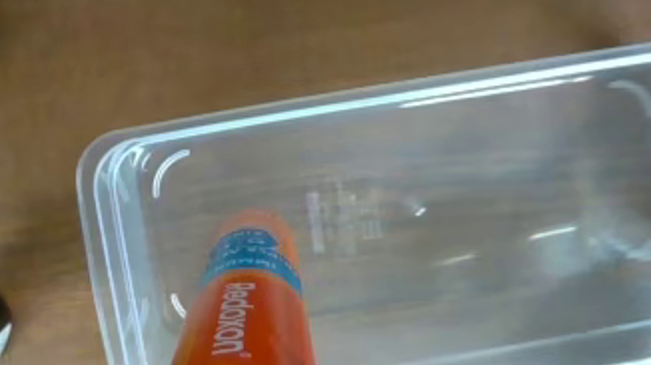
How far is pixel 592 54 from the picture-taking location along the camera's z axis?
279mm

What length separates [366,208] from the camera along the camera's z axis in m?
0.368

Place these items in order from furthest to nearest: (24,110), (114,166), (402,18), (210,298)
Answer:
(402,18), (24,110), (114,166), (210,298)

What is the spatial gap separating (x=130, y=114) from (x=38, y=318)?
12.5 centimetres

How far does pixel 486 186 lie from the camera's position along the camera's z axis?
0.378 metres

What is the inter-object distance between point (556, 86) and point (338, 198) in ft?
0.448

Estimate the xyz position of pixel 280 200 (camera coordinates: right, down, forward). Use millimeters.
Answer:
(-26, 10, 359)

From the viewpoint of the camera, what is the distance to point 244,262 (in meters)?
0.139

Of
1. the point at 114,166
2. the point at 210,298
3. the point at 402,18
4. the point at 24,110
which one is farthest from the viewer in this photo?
the point at 402,18

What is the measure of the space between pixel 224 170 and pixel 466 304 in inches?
6.21

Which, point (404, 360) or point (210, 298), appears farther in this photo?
point (404, 360)

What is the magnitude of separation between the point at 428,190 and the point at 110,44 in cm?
19.2

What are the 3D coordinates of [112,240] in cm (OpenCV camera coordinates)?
(-8.7, 2.4, 25.7)

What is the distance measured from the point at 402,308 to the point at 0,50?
26.3cm

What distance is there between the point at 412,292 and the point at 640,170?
0.481ft

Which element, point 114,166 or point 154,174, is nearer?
point 114,166

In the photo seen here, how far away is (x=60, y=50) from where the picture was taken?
0.332 meters

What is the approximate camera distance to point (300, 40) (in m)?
0.354

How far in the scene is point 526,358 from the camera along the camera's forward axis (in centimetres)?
30.2

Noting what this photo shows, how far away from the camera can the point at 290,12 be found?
35.2 centimetres

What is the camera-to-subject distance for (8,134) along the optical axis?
0.331 metres

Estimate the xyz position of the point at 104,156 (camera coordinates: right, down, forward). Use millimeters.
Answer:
(-87, -10, 248)

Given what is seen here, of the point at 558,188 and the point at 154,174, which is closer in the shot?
the point at 154,174
